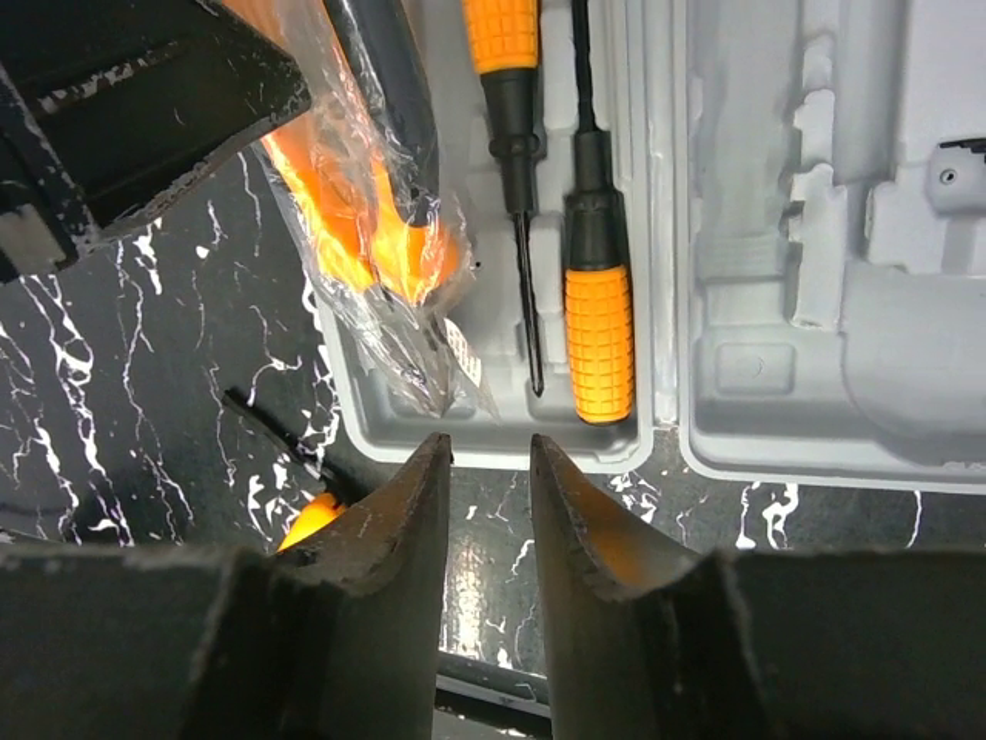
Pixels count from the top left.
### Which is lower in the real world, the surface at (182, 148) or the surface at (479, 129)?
Of the surface at (182, 148) and the surface at (479, 129), the surface at (479, 129) is lower.

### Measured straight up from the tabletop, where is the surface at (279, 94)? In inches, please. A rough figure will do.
Relative to the tabletop, the height of the surface at (279, 94) is 3 inches.

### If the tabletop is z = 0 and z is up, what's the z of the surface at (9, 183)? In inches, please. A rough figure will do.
Measured up from the tabletop, the surface at (9, 183) is at 6 inches.

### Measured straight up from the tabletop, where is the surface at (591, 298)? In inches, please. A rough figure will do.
Relative to the tabletop, the height of the surface at (591, 298) is 1 inch.

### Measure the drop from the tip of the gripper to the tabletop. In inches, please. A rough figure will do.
To bring its tips level with the tabletop, the hand must descend 3 inches.

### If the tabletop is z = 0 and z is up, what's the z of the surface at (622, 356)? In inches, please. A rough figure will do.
Relative to the tabletop, the height of the surface at (622, 356) is 1 inch.

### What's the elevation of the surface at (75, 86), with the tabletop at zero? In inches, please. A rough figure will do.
The surface at (75, 86) is 5 inches above the tabletop.

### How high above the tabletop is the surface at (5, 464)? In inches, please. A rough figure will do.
Relative to the tabletop, the height of the surface at (5, 464) is 0 inches.

